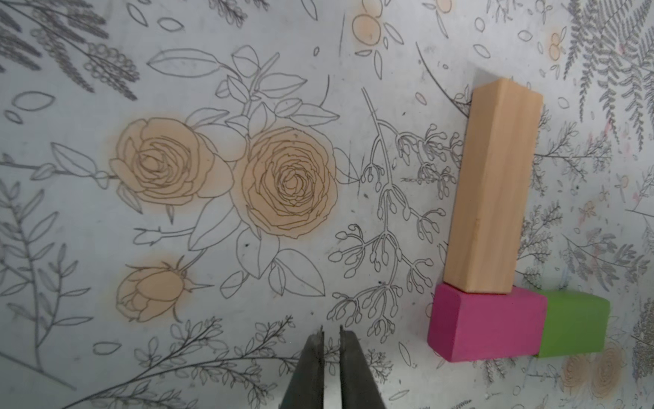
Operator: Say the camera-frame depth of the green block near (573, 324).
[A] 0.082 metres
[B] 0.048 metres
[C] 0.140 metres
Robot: [C] 0.140 metres
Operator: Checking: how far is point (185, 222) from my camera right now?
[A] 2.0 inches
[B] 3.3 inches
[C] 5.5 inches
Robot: [B] 3.3 inches
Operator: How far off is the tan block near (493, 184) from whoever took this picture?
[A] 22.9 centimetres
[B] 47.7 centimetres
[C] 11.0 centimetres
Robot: [C] 11.0 centimetres
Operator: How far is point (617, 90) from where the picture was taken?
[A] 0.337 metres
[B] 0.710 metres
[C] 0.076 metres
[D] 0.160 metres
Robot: [D] 0.160 metres
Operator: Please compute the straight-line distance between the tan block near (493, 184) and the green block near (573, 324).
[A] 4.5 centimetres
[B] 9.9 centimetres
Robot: [B] 9.9 centimetres
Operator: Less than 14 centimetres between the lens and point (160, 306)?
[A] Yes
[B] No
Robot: [A] Yes
